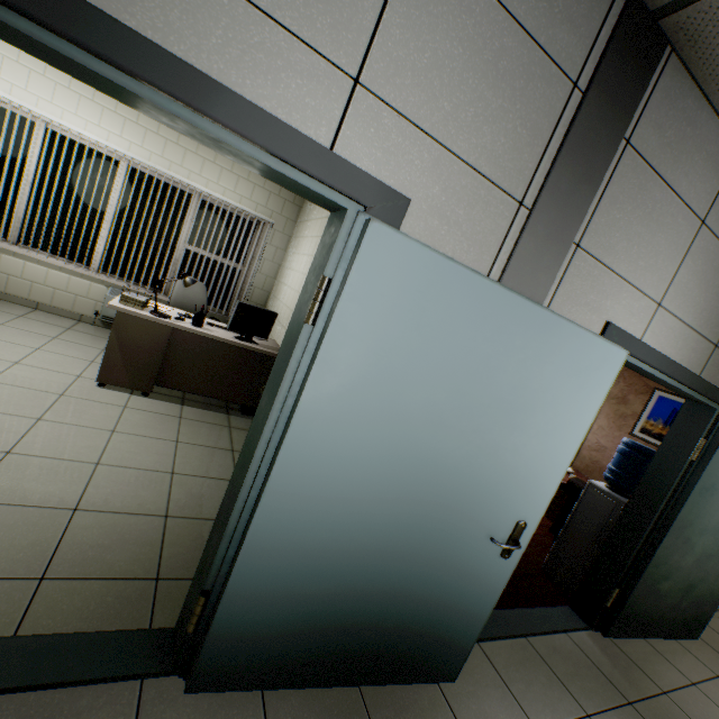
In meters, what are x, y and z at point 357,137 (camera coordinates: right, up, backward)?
(-0.01, 0.74, -1.19)

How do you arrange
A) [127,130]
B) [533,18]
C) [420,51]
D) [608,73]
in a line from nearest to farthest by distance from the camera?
[420,51]
[533,18]
[608,73]
[127,130]

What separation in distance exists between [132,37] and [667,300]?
2.68m

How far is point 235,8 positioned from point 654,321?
246cm

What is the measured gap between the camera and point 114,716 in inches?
53.5

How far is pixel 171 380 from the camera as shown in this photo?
3.91 m

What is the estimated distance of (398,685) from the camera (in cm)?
191

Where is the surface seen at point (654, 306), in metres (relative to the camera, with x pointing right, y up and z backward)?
(1.69, 0.31, -2.06)

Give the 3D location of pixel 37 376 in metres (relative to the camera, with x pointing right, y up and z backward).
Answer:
(-3.02, -0.16, -3.38)

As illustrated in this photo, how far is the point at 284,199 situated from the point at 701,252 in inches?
206

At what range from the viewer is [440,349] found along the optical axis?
1409 millimetres

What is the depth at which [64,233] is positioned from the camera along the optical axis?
475cm

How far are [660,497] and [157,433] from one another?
14.0ft

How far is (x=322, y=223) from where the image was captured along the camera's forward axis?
453 cm

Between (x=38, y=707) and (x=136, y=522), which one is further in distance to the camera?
(x=136, y=522)

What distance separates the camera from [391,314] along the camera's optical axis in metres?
1.31

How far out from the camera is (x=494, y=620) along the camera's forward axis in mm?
2627

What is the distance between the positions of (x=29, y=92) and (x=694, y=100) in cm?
650

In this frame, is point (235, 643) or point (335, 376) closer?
point (335, 376)

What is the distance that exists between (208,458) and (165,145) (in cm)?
447

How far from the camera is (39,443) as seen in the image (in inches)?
101

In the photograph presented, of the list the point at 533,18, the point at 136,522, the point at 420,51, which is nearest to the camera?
the point at 420,51

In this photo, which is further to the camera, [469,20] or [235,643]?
[235,643]
